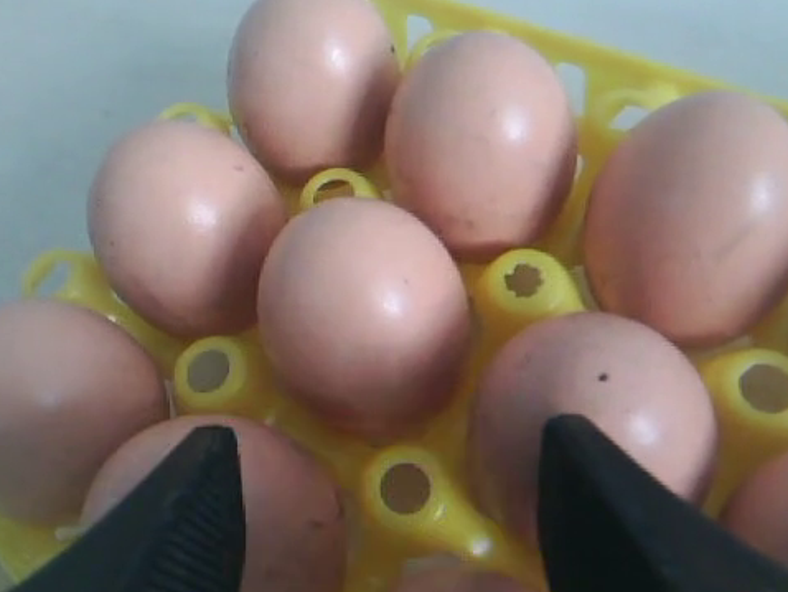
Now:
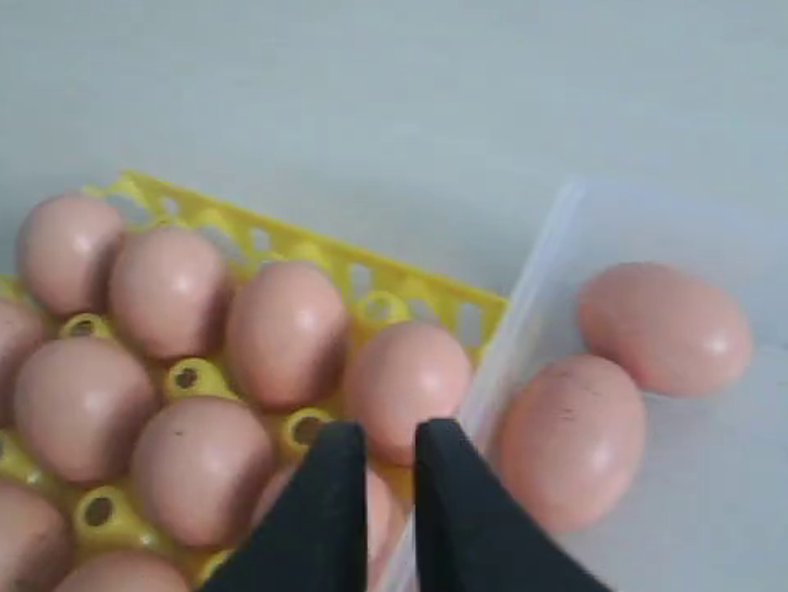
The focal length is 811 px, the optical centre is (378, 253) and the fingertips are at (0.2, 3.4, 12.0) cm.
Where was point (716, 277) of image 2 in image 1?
out of view
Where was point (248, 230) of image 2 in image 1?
[554, 62]
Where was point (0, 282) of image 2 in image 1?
[200, 115]
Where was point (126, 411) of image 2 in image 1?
[440, 327]
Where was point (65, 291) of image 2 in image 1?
[308, 131]
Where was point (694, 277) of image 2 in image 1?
out of view
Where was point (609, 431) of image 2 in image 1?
out of view
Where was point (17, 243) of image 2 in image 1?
[234, 51]
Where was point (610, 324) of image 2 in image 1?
out of view
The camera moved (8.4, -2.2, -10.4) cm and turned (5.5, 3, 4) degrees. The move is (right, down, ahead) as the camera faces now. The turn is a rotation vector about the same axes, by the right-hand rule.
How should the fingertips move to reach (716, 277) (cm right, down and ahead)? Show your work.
Same point in image 1: out of view, so can't triangulate
Estimated depth ~ 29.3 cm
Right of the camera = (x - centre x) * depth / focal length = (716 - 378) * 29.3 / 811 = 12.2 cm
Down from the camera = (y - centre y) * depth / focal length = (277 - 253) * 29.3 / 811 = 0.9 cm
From the fingertips = (right, down, depth) - fingertips = (12.2, 0.9, 29.3) - (0.2, 3.4, 12.0) = (12.0, -2.5, 17.3) cm
Between the fingers? no
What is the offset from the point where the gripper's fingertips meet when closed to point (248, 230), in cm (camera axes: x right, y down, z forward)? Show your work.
Same point in image 1: (554, 62)
Lens distortion: small
With the camera's turn undone = (554, 62) rotated by (-5.5, -3, -4) degrees = (497, 134)
Shift in x = 497 - 248 = 249 px
Pixels from centre = 497 - 378 = 119 px
Depth = (focal length * move right - pixels from centre * move ahead) / shift = (811 * 8.4 - 119 * (-10.4)) / 249 = (6812.4 - (-1237.6)) / 249 = 8050 / 249 = 32.3 cm
Right of the camera = (x - centre x) * depth / focal length = (248 - 378) * 32.3 / 811 = -5.2 cm
Down from the camera = (y - centre y) * depth / focal length = (230 - 253) * 32.3 / 811 = -0.9 cm
From the fingertips = (right, down, depth) - fingertips = (-5.2, -0.9, 32.3) - (0.2, 3.4, 12.0) = (-5.4, -4.3, 20.3) cm
Between the fingers? no
